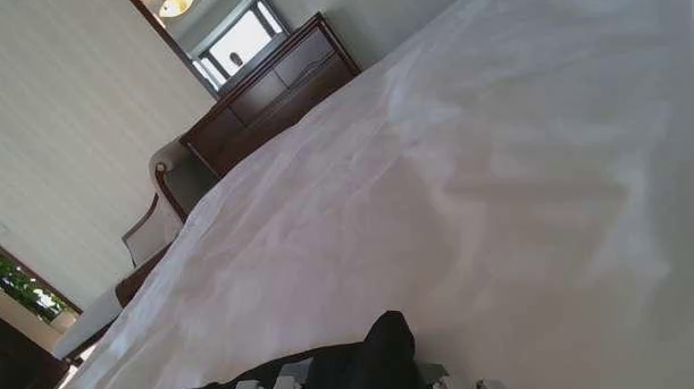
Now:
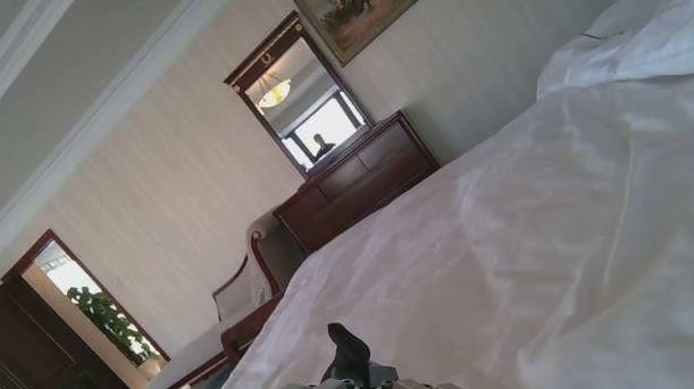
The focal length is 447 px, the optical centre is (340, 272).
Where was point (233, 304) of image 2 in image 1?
[146, 248]
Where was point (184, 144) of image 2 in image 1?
[62, 58]
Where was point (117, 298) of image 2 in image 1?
[8, 249]
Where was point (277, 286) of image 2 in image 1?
hidden
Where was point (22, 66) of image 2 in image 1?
out of view
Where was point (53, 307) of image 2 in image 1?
out of view
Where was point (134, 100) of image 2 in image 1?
out of view
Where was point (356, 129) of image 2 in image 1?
[271, 39]
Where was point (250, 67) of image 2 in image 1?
out of view
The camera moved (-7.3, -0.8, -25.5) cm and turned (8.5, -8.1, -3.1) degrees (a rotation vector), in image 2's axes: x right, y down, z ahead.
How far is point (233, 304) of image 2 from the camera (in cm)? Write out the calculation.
Same point in image 1: (146, 248)
Lens distortion: small
Corrected for the turn = (146, 248) rotated by (-8.5, 8.1, 3.1) degrees = (217, 306)
Shift in x = 217 - 233 = -16 px
Pixels from centre = 217 - 340 = -123 px
Depth = (focal length * move right - pixels from centre * move ahead) / shift = (447 * (-7.3) - (-123) * (-25.5)) / (-16) = (-3263.1 - 3136.5) / (-16) = -6399.6 / (-16) = 400.0 cm
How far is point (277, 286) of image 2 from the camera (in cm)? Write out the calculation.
Same point in image 1: hidden, so can't triangulate
Estimated depth ~ 319.5 cm
